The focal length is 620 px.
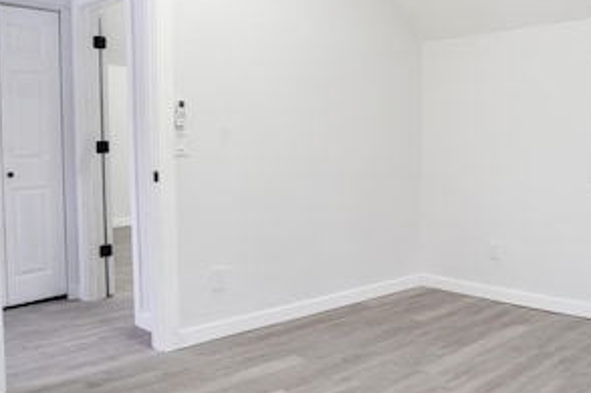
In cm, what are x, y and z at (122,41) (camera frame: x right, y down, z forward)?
(-185, -174, 725)

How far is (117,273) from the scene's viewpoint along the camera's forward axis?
573 centimetres

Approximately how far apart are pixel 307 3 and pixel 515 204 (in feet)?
6.43

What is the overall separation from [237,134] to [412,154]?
5.11ft

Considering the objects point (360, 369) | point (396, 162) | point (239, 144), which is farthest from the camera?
point (396, 162)

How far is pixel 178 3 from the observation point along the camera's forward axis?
3.46 m

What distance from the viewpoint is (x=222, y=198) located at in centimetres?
371

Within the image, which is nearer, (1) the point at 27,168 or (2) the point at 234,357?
(2) the point at 234,357

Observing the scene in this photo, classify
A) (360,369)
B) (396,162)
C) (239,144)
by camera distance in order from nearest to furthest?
(360,369) → (239,144) → (396,162)

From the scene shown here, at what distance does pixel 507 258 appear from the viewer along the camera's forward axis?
420 centimetres

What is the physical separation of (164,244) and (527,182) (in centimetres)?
233

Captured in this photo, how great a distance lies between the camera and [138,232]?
3.91 metres

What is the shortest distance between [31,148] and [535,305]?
12.1ft

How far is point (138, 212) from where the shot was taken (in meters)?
3.87

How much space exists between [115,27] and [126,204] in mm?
2932

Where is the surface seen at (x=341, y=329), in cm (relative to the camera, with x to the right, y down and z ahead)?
(30, 78, 377)

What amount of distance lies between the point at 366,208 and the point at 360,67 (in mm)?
1004

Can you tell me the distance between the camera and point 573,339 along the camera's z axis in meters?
3.31

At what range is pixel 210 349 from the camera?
355 centimetres

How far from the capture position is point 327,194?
4200 mm

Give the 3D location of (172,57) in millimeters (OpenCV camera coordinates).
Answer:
(-628, -750, 3442)

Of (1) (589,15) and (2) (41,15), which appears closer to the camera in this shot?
(1) (589,15)

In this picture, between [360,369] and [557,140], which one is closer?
[360,369]
